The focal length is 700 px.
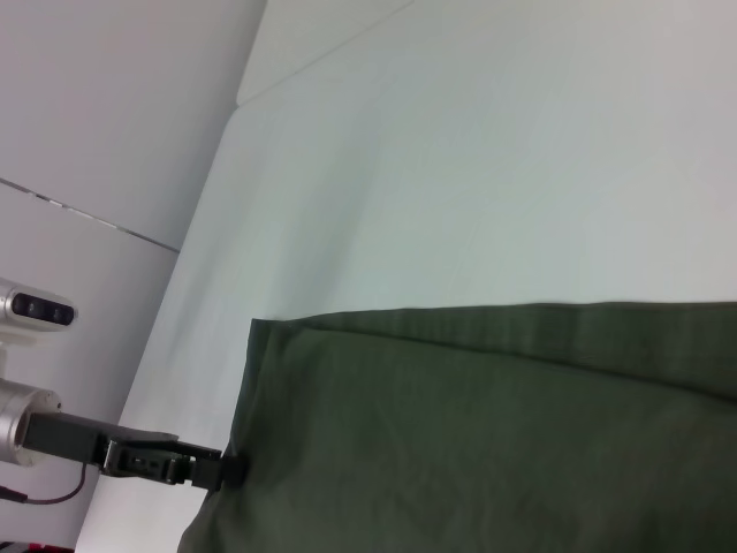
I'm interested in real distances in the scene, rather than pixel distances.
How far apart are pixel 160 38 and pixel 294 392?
0.666 meters

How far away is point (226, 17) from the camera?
1010mm

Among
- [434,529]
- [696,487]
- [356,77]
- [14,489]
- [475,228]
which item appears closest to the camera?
[696,487]

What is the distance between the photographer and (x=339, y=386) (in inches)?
17.82

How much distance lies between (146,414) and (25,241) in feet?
0.939

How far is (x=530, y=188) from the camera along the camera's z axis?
1.301ft

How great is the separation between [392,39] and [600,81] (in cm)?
28.0

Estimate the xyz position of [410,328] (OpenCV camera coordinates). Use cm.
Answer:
(2.1, 3.1, 42.4)

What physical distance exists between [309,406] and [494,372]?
0.535 feet

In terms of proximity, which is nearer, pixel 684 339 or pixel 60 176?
pixel 684 339

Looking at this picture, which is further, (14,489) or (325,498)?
(14,489)

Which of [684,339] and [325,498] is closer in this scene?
[684,339]

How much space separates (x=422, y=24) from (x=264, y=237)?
0.254 m

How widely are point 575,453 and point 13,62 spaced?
2.792 feet

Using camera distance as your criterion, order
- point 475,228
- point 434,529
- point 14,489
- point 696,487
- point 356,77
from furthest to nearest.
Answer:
1. point 14,489
2. point 356,77
3. point 475,228
4. point 434,529
5. point 696,487

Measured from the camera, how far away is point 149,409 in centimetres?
79.6

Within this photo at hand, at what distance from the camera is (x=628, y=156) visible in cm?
34.7

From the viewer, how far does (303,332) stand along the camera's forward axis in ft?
1.679

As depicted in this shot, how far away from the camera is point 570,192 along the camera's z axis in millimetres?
370

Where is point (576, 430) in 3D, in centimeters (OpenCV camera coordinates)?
(8.5, 6.5, 29.9)

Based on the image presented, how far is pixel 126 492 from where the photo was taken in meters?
0.756

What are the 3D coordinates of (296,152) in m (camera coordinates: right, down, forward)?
(-0.080, -0.128, 0.710)

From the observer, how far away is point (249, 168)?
0.812m
